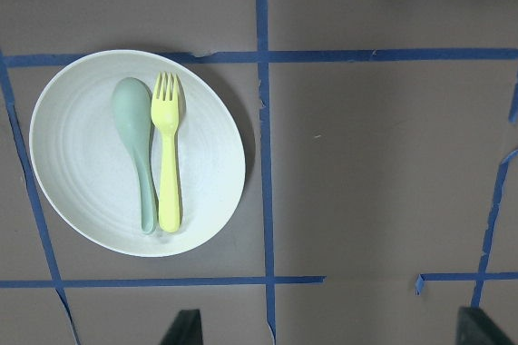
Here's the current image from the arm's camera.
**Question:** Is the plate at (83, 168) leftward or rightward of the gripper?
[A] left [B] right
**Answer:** [A] left

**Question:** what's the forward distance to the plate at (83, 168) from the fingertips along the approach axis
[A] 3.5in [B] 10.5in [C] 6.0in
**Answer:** [B] 10.5in

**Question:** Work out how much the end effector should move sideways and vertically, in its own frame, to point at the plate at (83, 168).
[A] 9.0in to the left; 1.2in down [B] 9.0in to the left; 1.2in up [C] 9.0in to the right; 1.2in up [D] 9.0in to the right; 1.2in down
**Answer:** [B] 9.0in to the left; 1.2in up

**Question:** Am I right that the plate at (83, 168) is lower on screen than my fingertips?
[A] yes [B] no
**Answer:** [B] no

